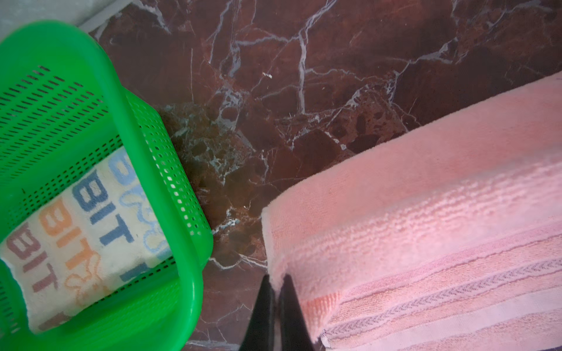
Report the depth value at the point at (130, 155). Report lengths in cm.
around 14.1 centimetres

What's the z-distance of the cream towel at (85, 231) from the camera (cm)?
around 23.8 centimetres

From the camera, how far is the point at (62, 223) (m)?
around 0.242 metres

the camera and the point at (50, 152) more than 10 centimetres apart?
yes

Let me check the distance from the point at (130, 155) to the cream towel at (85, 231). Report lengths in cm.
around 17.8 centimetres

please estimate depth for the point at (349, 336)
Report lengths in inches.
around 8.2 inches

